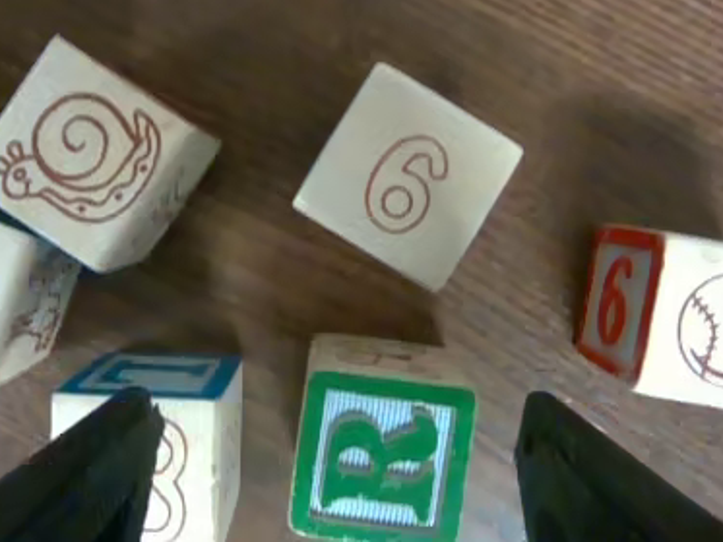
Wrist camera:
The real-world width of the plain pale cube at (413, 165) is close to 3.0 cm.
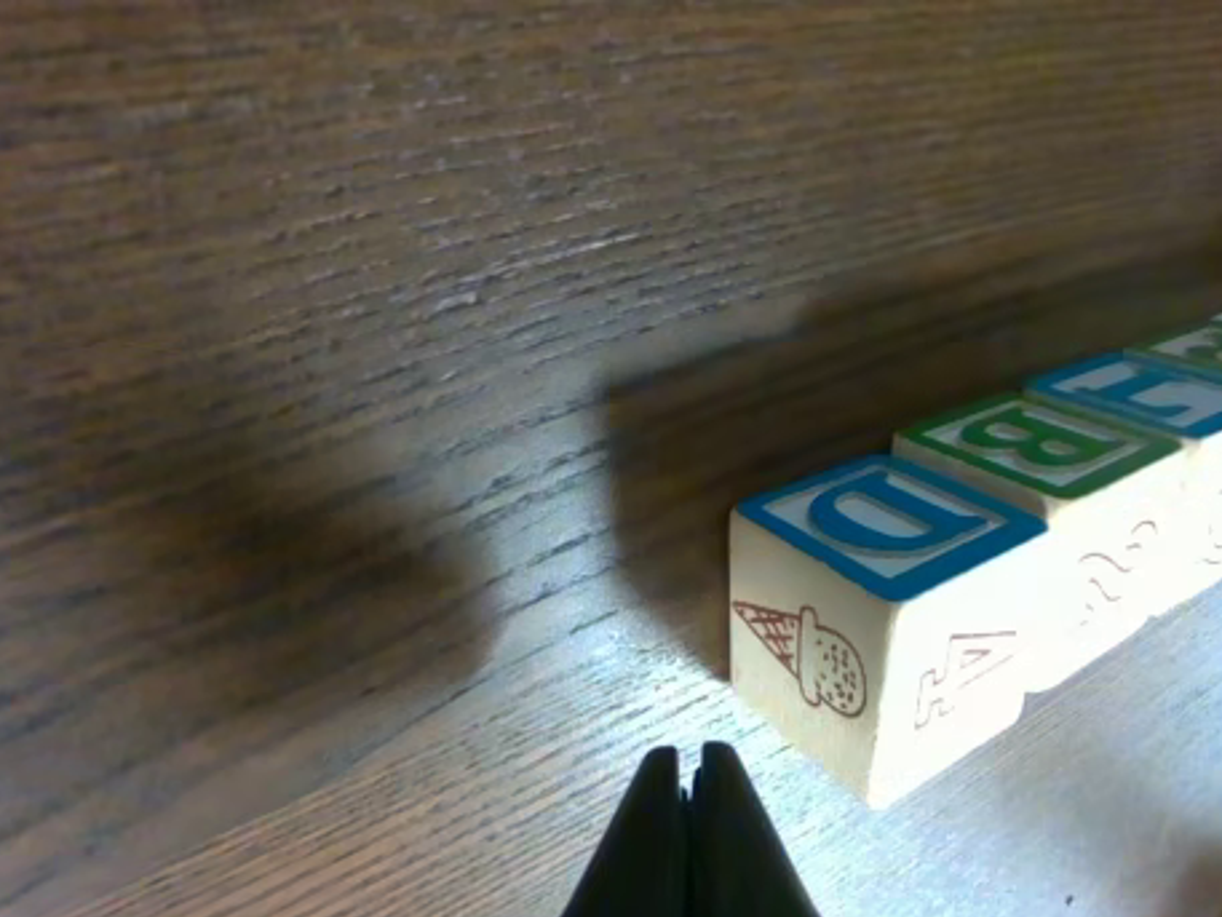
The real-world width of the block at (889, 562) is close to 4.1 cm.
